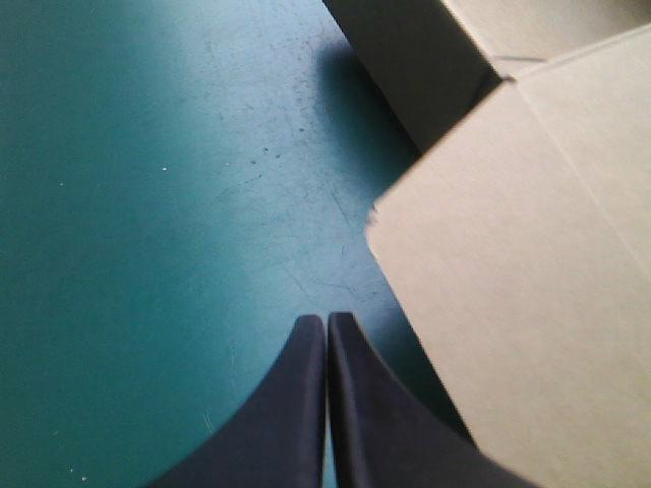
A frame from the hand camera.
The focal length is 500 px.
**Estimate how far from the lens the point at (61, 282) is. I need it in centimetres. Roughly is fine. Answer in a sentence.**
Seen from the camera, the point at (61, 282) lies at a depth of 28 cm.

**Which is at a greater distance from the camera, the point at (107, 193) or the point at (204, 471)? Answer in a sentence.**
In terms of distance to the camera, between the point at (107, 193) and the point at (204, 471) the larger belongs to the point at (107, 193).

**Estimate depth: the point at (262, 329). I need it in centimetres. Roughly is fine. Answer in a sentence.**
The photo places the point at (262, 329) at a depth of 27 cm.

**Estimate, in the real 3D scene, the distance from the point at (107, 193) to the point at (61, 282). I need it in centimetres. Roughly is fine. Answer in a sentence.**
The vector from the point at (107, 193) to the point at (61, 282) has a length of 6 cm.

